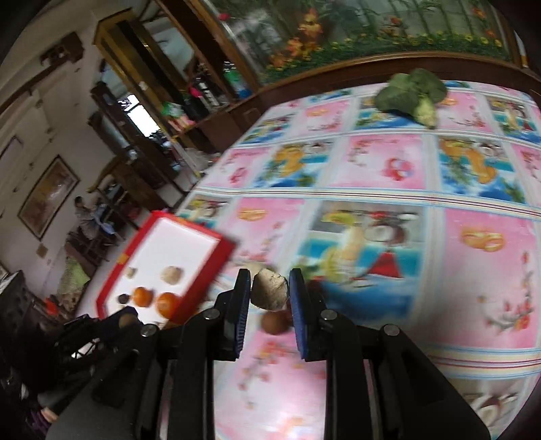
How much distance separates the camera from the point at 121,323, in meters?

0.141 meters

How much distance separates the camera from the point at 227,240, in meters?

0.258 meters

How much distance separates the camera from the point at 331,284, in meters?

0.175 meters

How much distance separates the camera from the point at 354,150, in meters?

0.278 meters

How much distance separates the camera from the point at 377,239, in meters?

0.177 meters

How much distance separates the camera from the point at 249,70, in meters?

1.154 meters

